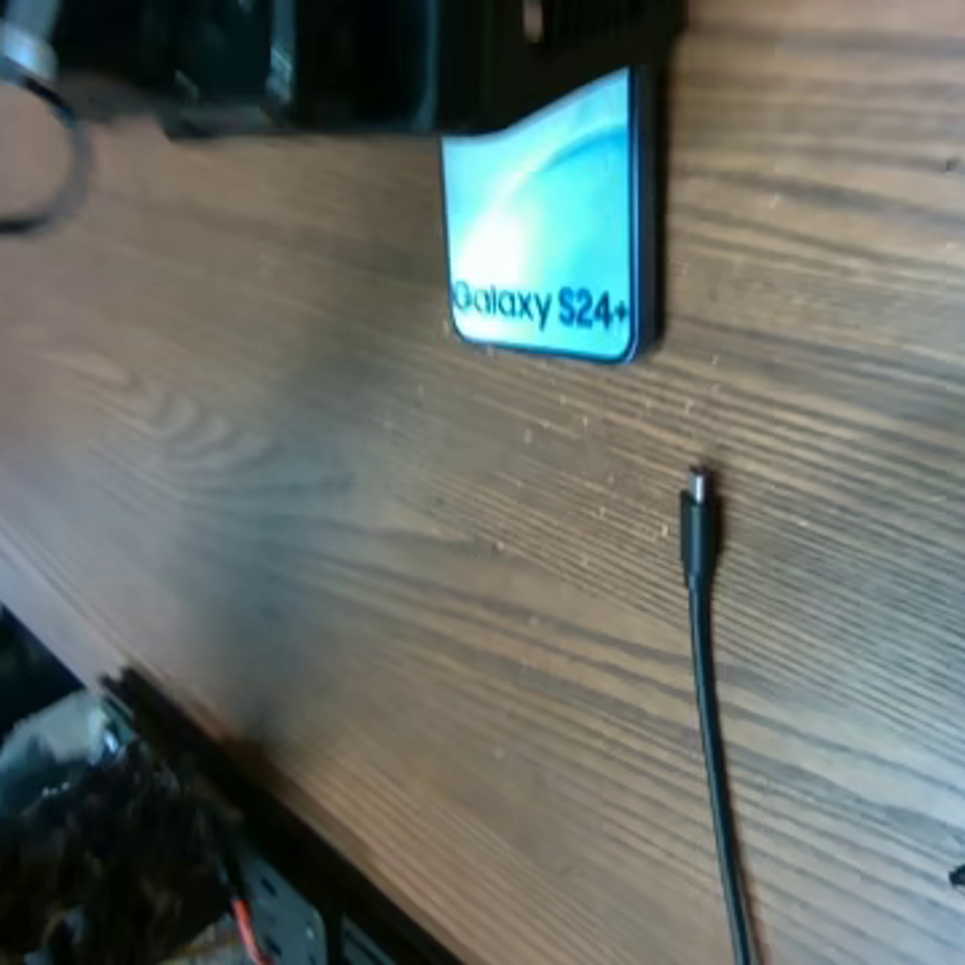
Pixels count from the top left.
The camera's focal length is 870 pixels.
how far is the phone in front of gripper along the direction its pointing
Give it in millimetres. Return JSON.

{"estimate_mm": 160}

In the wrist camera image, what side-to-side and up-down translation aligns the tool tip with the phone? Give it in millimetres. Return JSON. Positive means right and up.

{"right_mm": -12, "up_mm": 41}

